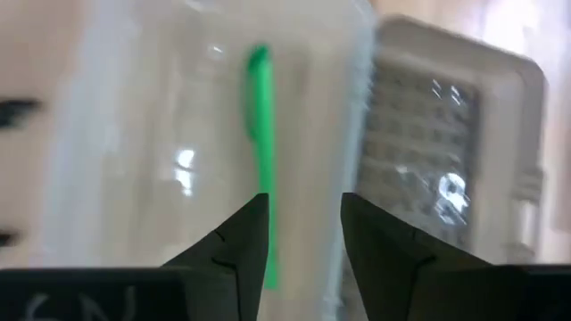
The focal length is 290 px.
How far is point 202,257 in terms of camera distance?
62 mm

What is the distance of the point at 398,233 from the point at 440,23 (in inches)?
7.84

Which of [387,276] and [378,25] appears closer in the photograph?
[387,276]

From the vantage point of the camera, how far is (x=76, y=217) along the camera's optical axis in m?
0.15

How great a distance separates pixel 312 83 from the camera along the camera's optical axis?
0.18 metres

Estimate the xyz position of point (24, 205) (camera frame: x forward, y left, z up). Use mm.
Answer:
(144, 130, -22)

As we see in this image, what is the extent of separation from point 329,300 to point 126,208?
0.13 meters

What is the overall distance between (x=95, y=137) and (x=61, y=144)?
1.6 centimetres

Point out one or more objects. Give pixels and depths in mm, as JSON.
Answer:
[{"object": "green pen", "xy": [260, 134], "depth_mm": 164}]

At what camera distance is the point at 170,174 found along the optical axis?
16.2 cm

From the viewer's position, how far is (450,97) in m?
0.21

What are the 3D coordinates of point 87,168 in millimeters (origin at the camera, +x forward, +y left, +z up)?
(151, 103, -4)

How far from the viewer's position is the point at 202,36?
0.17 m

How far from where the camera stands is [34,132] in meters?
0.14

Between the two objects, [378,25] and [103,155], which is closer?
[103,155]

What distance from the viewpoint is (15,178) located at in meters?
0.14

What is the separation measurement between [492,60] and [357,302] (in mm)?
189

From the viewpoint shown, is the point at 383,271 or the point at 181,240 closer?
the point at 383,271
